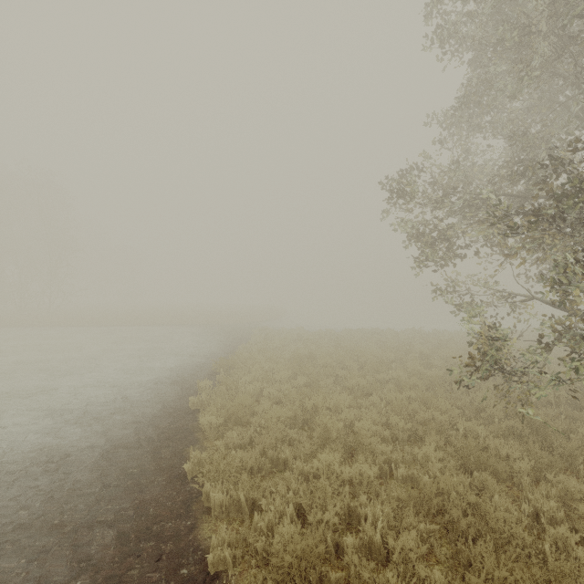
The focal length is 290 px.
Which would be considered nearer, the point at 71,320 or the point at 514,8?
the point at 514,8

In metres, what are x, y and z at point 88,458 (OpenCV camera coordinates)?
(-3.91, 3.19, 5.60)

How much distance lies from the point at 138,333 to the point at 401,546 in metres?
22.8

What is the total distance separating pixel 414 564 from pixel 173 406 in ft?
22.4

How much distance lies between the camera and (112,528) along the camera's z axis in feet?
13.0

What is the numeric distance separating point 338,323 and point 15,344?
26.5 meters

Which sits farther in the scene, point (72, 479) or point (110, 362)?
point (110, 362)

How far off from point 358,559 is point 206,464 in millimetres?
2673

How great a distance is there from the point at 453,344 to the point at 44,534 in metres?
17.4

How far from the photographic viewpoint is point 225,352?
1543 centimetres

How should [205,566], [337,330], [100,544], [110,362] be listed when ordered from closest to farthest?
[205,566] → [100,544] → [110,362] → [337,330]

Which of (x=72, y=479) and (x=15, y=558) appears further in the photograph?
(x=72, y=479)

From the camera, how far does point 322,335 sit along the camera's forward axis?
18938mm

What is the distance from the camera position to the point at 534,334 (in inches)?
817

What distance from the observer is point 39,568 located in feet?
11.1

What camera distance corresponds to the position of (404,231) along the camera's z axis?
9.17 metres

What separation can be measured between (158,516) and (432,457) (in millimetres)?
4395

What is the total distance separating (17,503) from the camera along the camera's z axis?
14.5 feet

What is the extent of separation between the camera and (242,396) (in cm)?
729

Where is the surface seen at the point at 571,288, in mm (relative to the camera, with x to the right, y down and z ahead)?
(5115, -58, 5340)

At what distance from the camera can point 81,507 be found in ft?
14.2

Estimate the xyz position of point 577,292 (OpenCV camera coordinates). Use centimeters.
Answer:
(455, 1, 466)

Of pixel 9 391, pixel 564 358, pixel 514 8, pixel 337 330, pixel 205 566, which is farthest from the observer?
pixel 337 330
